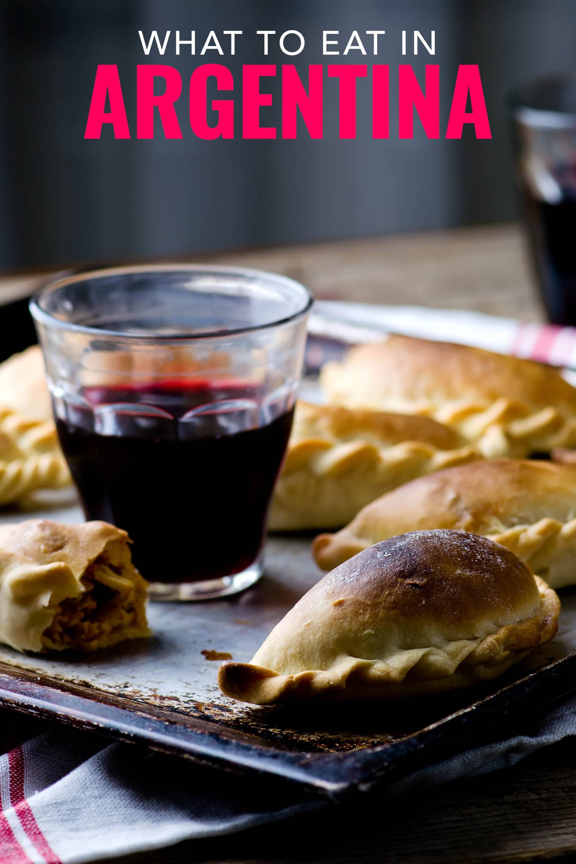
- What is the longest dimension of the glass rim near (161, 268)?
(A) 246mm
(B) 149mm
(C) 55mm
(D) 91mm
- D
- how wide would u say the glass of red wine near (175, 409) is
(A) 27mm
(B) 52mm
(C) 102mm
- C
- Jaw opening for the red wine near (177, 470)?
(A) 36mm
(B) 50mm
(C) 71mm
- C
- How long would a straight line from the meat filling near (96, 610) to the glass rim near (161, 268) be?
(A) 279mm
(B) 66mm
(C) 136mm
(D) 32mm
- C
